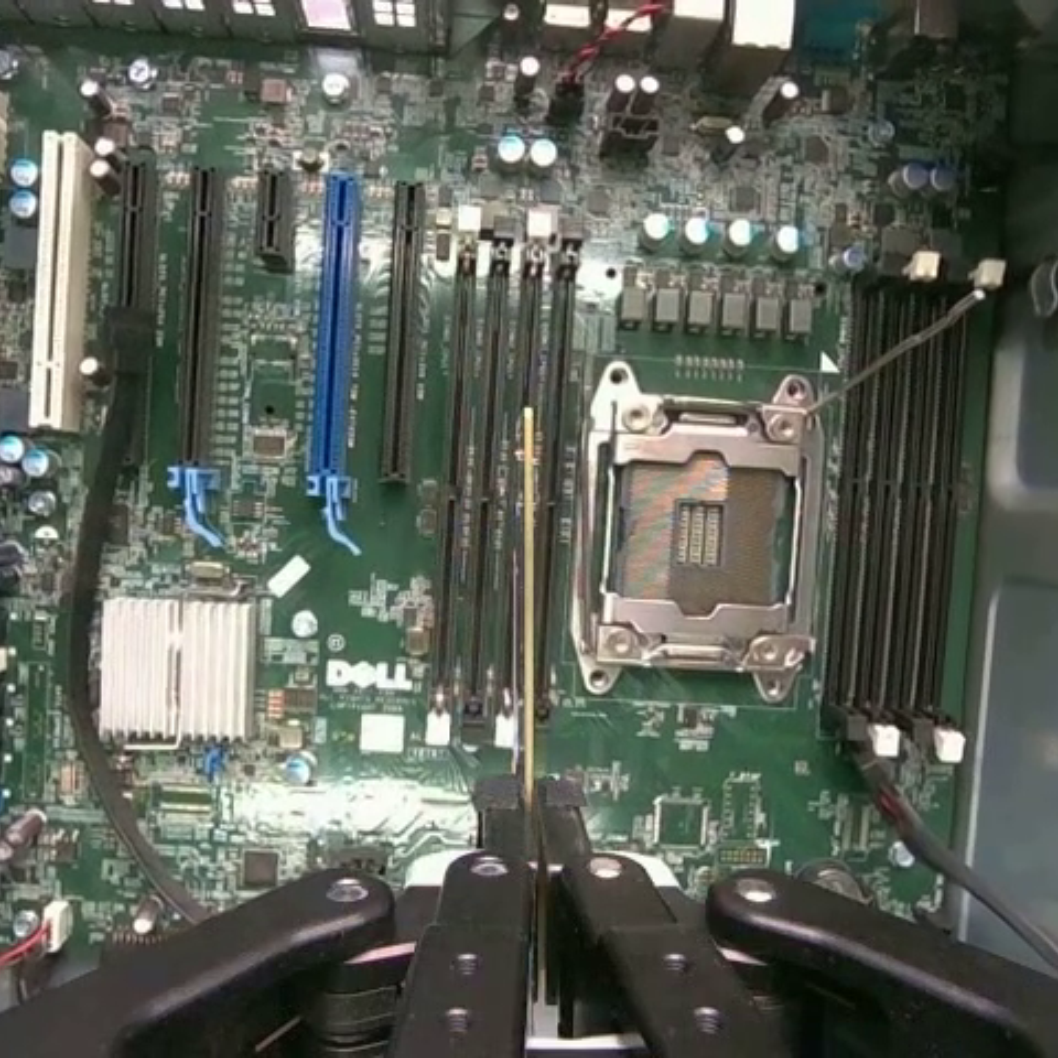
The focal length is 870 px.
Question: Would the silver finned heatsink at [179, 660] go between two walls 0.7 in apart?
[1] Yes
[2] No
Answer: 2

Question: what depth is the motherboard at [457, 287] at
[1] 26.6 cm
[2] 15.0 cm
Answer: 1

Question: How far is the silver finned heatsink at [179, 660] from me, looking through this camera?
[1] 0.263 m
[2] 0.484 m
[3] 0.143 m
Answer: 1

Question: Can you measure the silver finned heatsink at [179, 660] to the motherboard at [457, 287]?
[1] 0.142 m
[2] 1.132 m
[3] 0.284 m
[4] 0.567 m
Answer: 1

